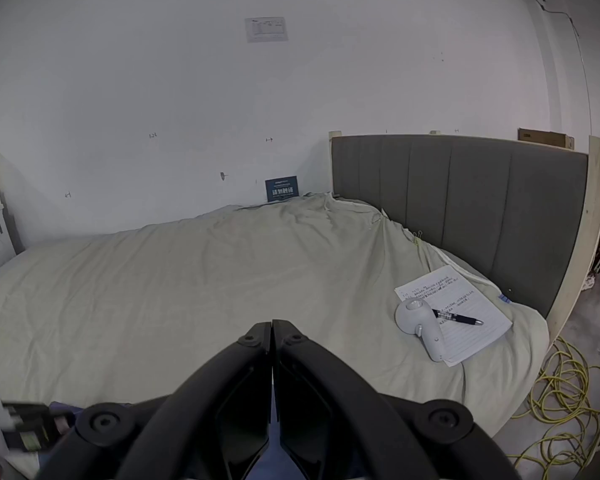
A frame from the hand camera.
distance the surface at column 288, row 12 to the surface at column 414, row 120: 104.7 cm.
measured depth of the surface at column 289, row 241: 74.3 cm.
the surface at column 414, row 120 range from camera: 135.9 cm.
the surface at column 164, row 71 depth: 88.0 cm.
